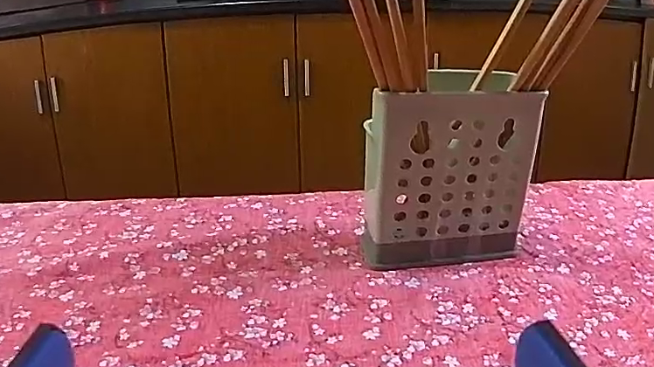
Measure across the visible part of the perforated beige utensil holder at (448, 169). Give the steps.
Physical span ≈ 15.7 cm
Edge pixels: (453, 262), (456, 70)
Span in pixels = √((456 - 453)² + (262 - 70)²) = 192 px
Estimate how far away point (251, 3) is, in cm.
146.0
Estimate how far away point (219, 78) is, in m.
1.535
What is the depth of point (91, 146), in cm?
159.2
